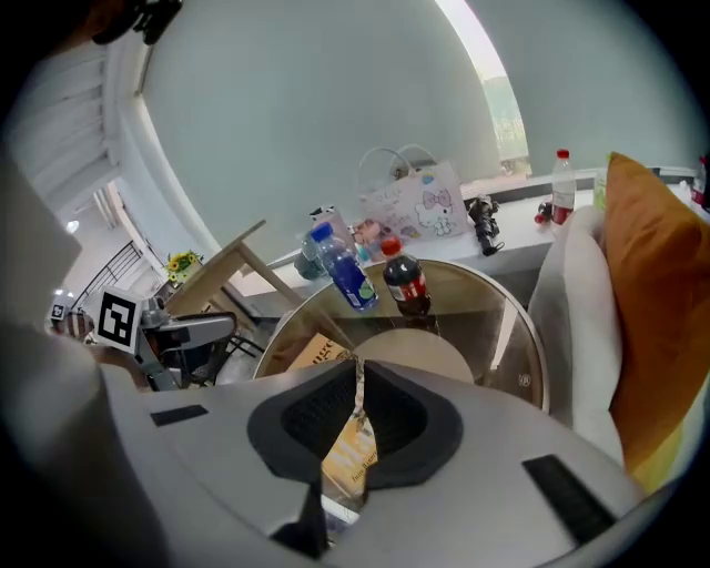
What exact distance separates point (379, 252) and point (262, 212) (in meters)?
0.723

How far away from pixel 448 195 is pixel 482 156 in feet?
0.716

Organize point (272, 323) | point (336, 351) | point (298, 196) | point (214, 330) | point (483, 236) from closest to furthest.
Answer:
point (214, 330)
point (336, 351)
point (483, 236)
point (298, 196)
point (272, 323)

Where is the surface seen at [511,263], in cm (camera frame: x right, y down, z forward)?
(43.9, -4.3, 38.2)

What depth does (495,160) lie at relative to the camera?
422mm

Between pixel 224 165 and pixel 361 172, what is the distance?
766mm

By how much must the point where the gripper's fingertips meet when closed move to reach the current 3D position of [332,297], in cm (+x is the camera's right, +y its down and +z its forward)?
(-7.3, 0.7, 41.6)

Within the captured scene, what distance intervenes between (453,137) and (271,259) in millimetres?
1186

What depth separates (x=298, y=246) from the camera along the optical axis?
948 millimetres

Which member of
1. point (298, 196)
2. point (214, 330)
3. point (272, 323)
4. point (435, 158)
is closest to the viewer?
point (214, 330)

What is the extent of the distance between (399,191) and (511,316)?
1.424 feet

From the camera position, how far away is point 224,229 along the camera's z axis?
987 millimetres

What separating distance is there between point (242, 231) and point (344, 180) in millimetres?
786

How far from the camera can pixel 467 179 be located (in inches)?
20.04

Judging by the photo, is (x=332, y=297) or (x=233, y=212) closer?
(x=332, y=297)

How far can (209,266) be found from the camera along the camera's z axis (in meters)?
0.378

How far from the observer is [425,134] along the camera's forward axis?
43.8 cm

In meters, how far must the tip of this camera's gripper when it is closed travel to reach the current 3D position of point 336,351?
0.200

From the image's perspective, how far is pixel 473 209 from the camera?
496 millimetres

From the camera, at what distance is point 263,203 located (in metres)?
0.789

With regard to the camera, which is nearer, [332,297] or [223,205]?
[332,297]

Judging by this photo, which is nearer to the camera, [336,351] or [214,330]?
[214,330]

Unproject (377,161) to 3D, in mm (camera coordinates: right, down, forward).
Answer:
(73, -431, 545)

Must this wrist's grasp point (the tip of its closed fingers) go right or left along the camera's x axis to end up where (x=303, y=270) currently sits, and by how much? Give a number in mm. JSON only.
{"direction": "left", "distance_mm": 243}

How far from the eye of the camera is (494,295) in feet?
0.836

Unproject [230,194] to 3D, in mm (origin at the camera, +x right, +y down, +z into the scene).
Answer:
(-747, -492, 788)

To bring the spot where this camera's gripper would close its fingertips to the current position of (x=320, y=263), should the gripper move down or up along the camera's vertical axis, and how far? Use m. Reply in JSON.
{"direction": "up", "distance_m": 0.112}
